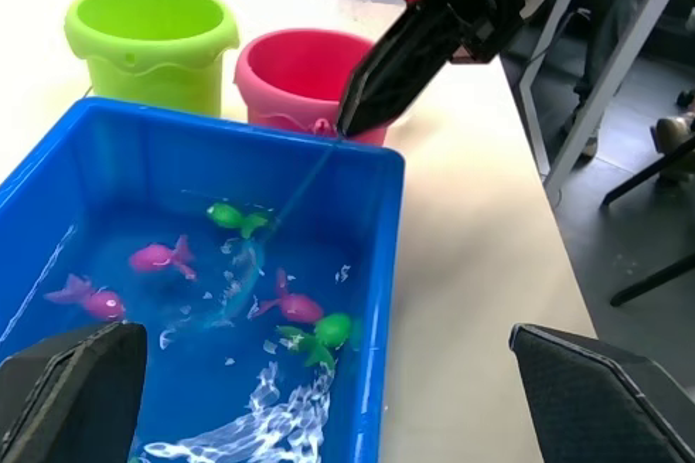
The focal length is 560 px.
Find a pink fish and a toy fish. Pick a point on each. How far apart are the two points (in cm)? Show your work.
Pink fish: pixel (104, 303), depth ≈ 28.5 cm
Toy fish: pixel (156, 256), depth ≈ 30.2 cm
Gap in the image plane ≈ 3.4 cm
Depth gap = 30.2 − 28.5 = 1.7 cm
Distance = √(gap in the image plane² + depth gap²) = √(3.4² + 1.7²) = 3.8 cm
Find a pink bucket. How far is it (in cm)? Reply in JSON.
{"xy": [292, 72], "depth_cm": 37.7}
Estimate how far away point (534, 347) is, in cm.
9.2
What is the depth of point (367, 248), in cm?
29.8
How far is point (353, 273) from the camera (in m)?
0.32
